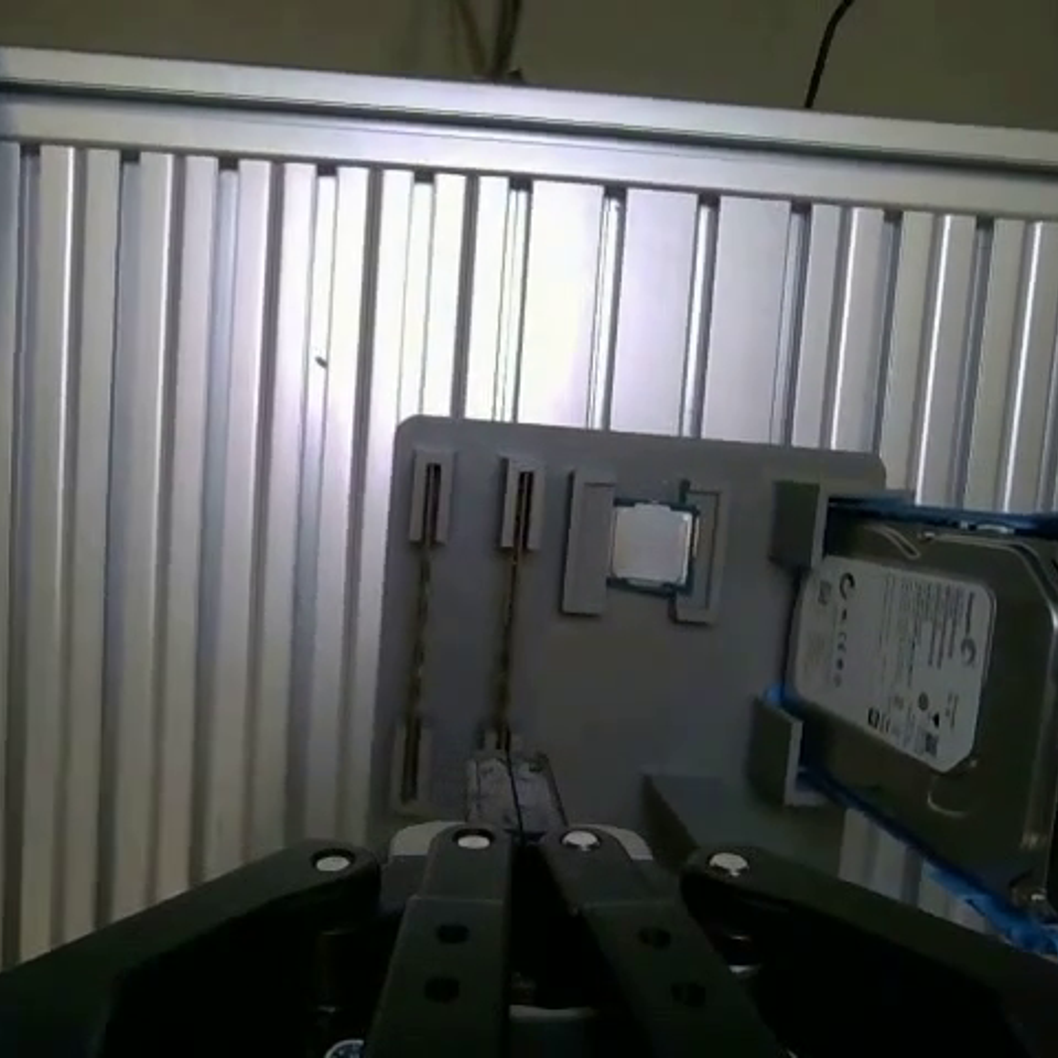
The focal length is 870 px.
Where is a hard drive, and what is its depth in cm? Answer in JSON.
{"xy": [957, 717], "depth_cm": 25.8}
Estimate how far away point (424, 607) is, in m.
0.361
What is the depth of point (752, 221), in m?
0.361
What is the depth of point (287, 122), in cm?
35.2
